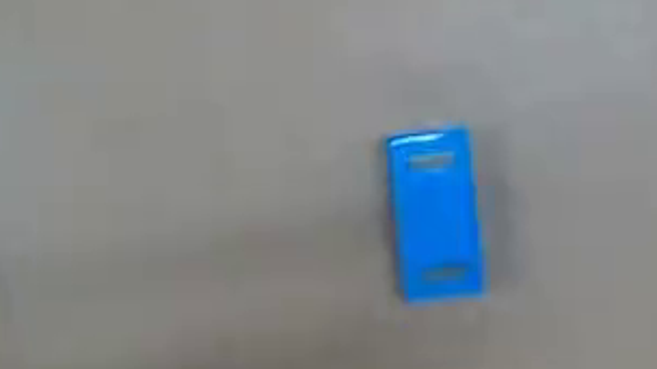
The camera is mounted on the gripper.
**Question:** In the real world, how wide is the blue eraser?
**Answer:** Roughly 5.4 centimetres.

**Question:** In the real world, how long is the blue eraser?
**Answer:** Roughly 10.8 centimetres.

